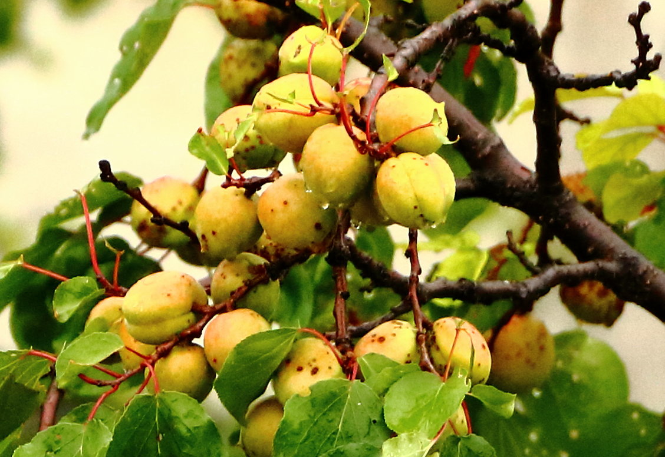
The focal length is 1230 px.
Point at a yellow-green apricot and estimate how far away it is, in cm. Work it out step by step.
Position in the image: (296, 108)
Opposite edges: (262, 134), (326, 82)
Apparent size = √((326 − 262)² + (134 − 82)²) = 82 px
Physical size ≈ 3.6 cm
Distance from the camera = focal length × physical size / apparent size = 1230 × 3.6 / 82 = 54.0 cm
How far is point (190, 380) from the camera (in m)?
0.574
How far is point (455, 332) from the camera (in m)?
0.555
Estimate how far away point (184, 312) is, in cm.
58.3
